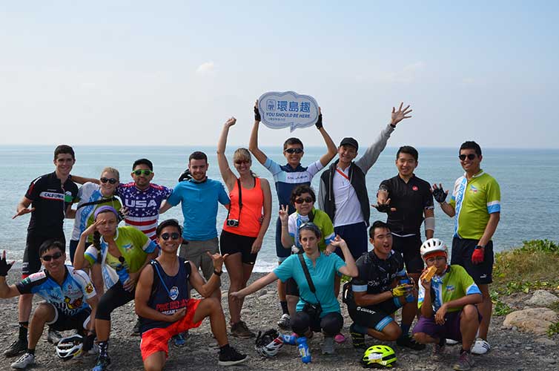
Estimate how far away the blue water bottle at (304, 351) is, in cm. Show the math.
Opposite edges: (300, 336), (307, 363)
Actual span ≈ 34.4 cm
Apparent span = √((307 - 300)² + (363 - 336)²) = 28 px
Focal length ≈ 550 px
Depth = focal length · actual span / apparent span = 550 · 34.4 / 28 = 675.7 cm
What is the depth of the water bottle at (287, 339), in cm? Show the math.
Opposite edges: (279, 338), (296, 339)
Actual span ≈ 21.8 cm
Apparent span = √((296 - 279)² + (339 - 338)²) = 17 px
Depth = focal length · actual span / apparent span = 550 · 21.8 / 17 = 705.3 cm
